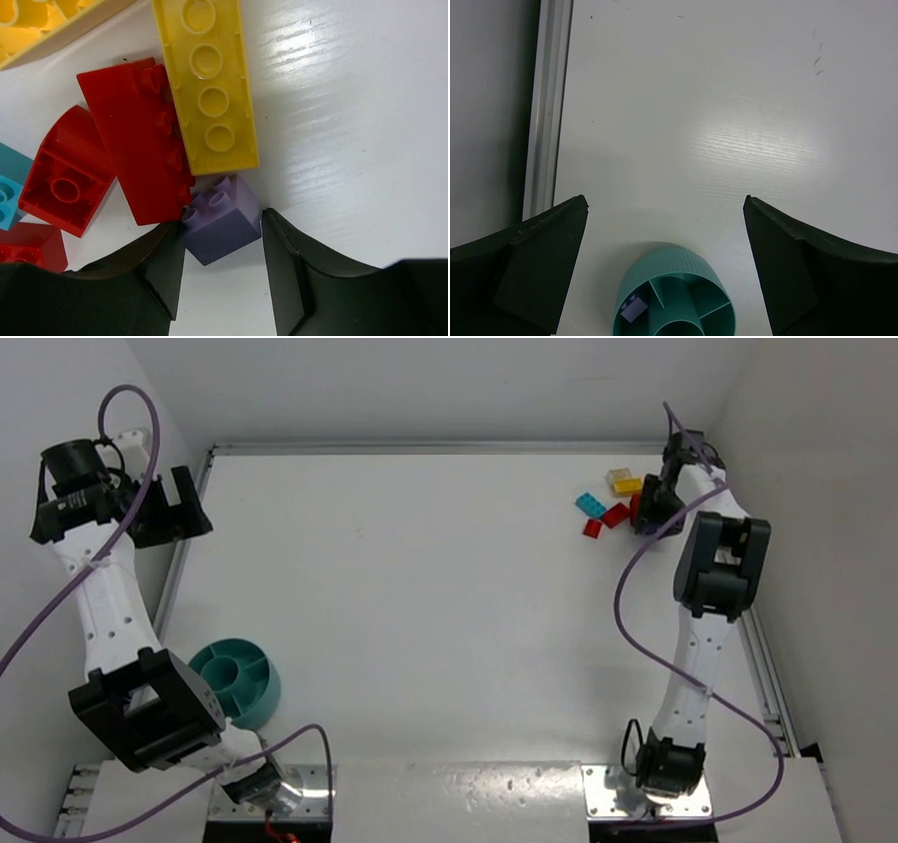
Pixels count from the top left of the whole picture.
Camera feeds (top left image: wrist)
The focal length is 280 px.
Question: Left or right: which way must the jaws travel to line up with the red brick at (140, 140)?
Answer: left

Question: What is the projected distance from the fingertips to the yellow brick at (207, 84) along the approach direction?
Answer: 1.6 cm

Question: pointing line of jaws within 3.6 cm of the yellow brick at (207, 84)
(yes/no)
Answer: no

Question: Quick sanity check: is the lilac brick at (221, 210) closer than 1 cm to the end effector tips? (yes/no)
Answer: no

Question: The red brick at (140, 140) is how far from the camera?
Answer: 10.2 cm

